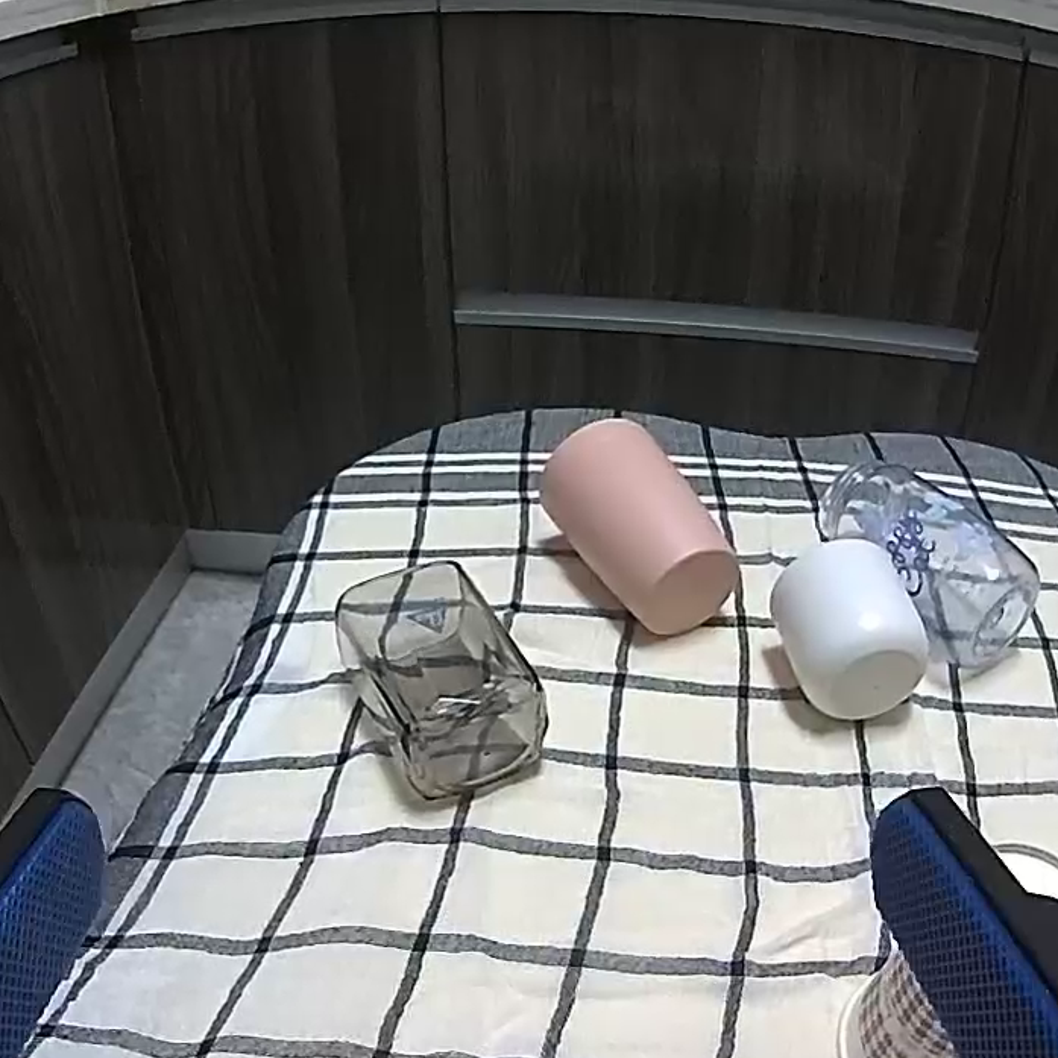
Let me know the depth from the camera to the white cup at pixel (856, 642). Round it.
Close to 0.39 m.
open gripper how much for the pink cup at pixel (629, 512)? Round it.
Just about 0.07 m.
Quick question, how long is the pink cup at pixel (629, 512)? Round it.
Best guess, 0.12 m.
